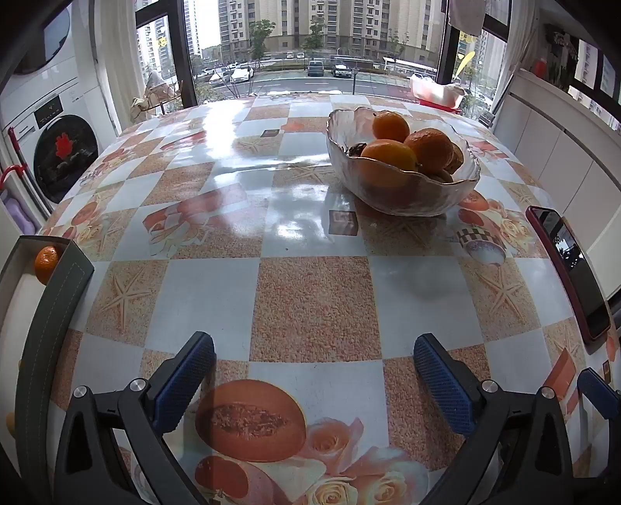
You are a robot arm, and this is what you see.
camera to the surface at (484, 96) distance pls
I'd estimate 45 inches.

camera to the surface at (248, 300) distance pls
I'd estimate 5 inches.

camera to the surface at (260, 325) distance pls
I'd estimate 5 inches.

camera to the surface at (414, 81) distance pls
I'd estimate 40 inches.

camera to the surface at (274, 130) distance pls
I'd estimate 10 inches.

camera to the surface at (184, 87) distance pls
I'd estimate 42 inches.

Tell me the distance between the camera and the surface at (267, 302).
About 5 inches from the camera.

